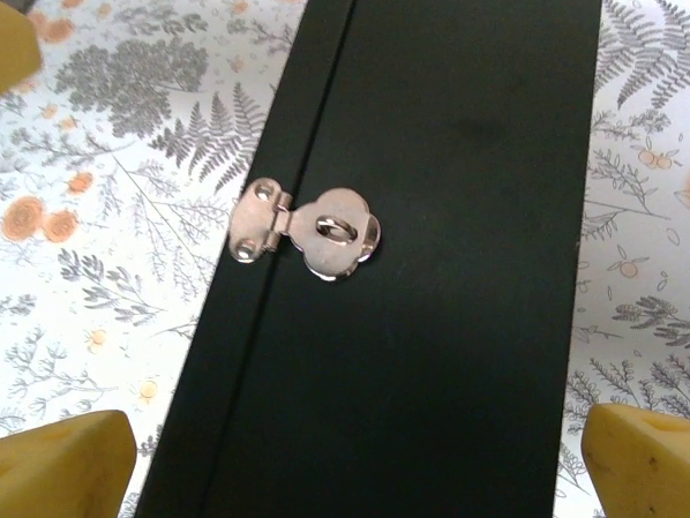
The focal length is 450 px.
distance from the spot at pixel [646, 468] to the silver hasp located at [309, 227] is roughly 8 cm
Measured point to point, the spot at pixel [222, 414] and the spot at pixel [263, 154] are 7 cm apart.
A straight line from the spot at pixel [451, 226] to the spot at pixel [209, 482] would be 8 cm long.
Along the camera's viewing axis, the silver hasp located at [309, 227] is 11 cm out.
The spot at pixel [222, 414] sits 11 cm from the camera.
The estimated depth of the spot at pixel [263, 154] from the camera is 12 cm.
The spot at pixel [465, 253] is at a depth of 11 cm.
